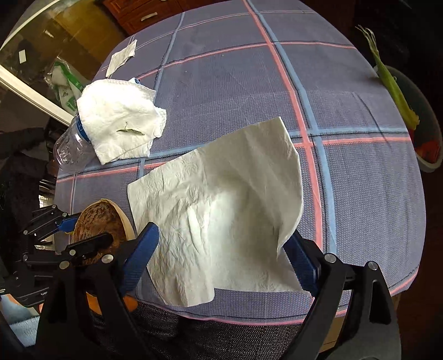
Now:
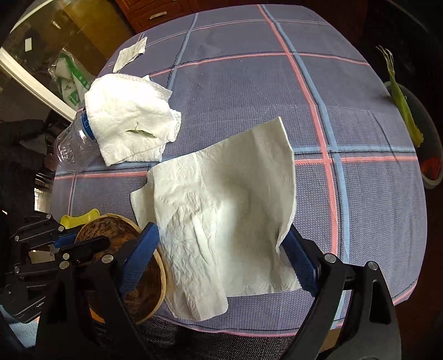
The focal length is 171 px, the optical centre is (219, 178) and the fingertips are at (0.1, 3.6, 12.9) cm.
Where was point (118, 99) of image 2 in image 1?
[107, 102]
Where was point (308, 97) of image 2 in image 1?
[287, 84]
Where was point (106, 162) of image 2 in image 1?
[101, 161]
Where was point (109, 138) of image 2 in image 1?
[102, 139]
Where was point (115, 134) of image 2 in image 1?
[107, 135]
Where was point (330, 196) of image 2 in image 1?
[312, 180]
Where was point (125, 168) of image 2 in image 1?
[119, 165]
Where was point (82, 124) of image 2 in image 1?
[77, 128]
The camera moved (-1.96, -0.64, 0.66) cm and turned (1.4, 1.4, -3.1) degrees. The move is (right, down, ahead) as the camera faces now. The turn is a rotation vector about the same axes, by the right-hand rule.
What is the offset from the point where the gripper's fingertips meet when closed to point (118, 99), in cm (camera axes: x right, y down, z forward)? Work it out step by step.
Same point in image 1: (107, 102)
Lens distortion: too large to triangulate
Depth ≈ 13.1 cm
Right of the camera ≈ -9.8 cm
Down from the camera ≈ -7.7 cm
Offset = (right, down, depth) − fingertips = (-9.8, -7.7, 13.1) − (0.1, 3.6, 12.9) = (-9.9, -11.3, 0.2) cm
Would closing now pinch that exact spot? no
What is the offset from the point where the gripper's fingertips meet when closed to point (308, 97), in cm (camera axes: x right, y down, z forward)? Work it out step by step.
Same point in image 1: (287, 84)
Lens distortion: too large to triangulate
Depth ≈ 14.6 cm
Right of the camera ≈ 9.3 cm
Down from the camera ≈ -8.4 cm
Offset = (right, down, depth) − fingertips = (9.3, -8.4, 14.6) − (0.1, 3.6, 12.9) = (9.2, -12.0, 1.7) cm
Would closing now pinch that exact spot? no
